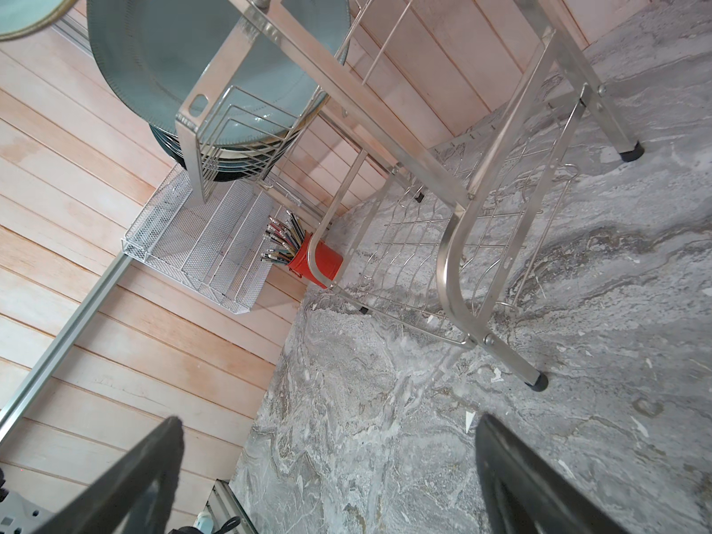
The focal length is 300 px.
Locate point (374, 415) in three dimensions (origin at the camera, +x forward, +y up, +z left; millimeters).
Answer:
(406, -185, -22)

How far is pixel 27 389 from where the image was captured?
1.678 ft

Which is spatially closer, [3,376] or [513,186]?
[513,186]

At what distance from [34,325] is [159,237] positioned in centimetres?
28.9

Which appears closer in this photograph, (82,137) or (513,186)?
(513,186)

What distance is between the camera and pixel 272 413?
638 millimetres

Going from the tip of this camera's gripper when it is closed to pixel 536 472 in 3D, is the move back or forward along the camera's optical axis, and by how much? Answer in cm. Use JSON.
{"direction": "back", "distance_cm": 1.9}

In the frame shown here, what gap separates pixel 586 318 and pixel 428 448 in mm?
190

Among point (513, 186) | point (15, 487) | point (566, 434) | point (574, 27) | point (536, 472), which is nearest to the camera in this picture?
point (536, 472)

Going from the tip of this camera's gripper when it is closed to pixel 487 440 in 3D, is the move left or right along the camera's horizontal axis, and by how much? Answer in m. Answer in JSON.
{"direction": "right", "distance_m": 0.049}

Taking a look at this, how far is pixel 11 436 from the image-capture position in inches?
19.98

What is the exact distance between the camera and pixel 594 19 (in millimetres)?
443

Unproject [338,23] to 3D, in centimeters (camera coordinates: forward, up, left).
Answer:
(26.4, 20.5, 1.7)

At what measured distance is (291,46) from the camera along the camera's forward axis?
159 mm

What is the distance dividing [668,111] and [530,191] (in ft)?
0.410

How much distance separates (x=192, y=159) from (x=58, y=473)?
739 millimetres

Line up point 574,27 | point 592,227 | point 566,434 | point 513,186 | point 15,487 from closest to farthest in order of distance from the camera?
point 566,434, point 592,227, point 513,186, point 574,27, point 15,487

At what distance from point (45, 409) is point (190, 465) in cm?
76.7

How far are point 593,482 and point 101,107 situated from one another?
106.8 cm

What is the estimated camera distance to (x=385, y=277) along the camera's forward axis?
55.5cm

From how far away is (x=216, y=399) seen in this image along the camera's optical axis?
723mm

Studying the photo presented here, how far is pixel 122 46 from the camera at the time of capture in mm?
239

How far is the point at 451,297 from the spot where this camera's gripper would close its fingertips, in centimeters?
15.3

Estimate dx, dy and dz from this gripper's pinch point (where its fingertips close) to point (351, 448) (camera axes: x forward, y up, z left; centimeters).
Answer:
(31.6, -18.1, -0.1)

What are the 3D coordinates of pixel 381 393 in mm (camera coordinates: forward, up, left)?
(418, -163, -32)

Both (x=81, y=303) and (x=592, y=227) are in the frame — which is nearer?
(x=592, y=227)

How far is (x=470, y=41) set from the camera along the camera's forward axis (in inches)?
19.76
